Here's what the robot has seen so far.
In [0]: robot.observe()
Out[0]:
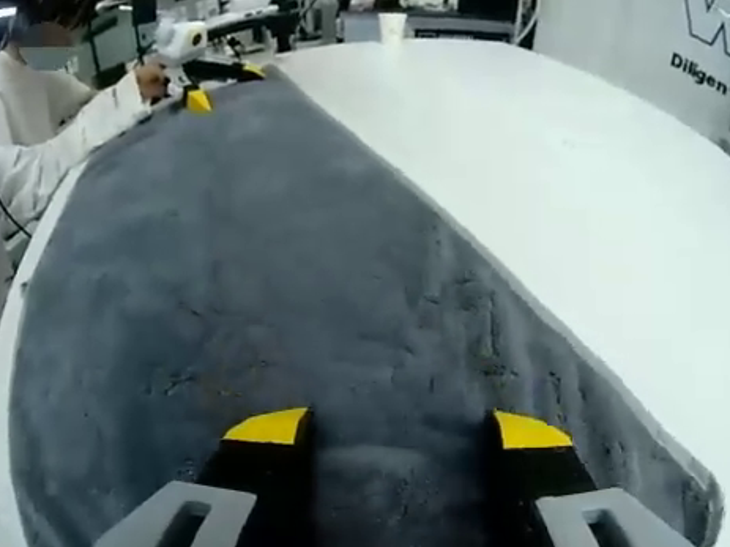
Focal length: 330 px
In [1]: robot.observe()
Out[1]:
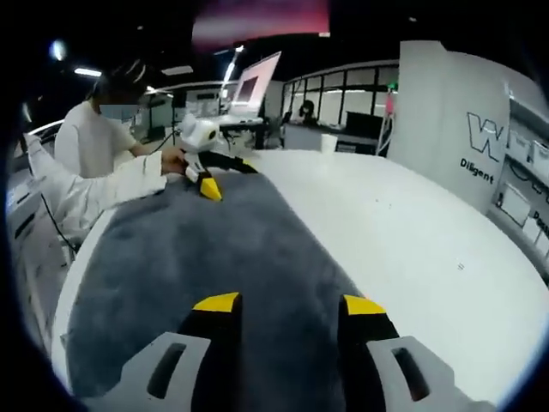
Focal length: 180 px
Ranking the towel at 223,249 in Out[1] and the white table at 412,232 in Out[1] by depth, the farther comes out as the white table.
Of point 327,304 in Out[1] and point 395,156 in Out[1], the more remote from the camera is point 395,156 in Out[1].
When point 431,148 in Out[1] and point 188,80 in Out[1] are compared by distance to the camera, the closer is point 431,148 in Out[1].
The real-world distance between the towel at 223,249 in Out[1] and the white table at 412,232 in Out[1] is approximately 12.3 in.
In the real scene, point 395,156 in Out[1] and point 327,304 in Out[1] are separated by 111.2 in, point to point.
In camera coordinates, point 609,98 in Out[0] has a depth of 18.7 in.
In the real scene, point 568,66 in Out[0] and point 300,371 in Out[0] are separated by 39.1 in, point to point.
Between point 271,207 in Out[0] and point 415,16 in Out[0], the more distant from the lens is point 415,16 in Out[0].
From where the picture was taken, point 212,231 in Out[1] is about 9.0 in away.
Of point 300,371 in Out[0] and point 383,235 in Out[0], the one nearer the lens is point 300,371 in Out[0].
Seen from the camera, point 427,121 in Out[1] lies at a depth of 64.7 in.
